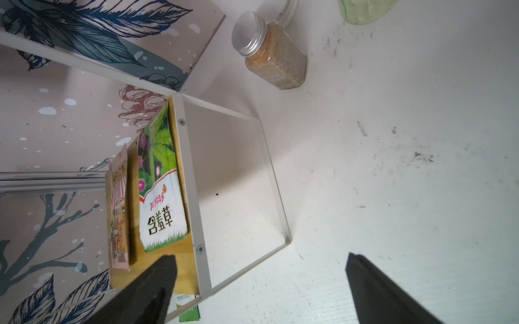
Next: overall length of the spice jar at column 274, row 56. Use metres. approx. 0.118 m
